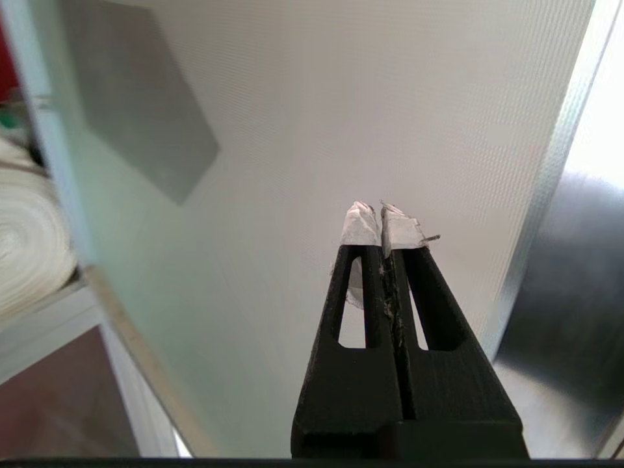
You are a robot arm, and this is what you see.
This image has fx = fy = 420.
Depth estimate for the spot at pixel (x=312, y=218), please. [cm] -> 27.7 cm
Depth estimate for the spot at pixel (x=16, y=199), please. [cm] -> 57.6 cm
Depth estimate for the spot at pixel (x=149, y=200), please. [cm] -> 43.4 cm
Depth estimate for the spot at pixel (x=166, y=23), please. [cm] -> 31.3 cm
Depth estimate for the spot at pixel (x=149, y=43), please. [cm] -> 33.8 cm
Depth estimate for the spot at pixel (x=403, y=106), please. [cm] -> 20.2 cm
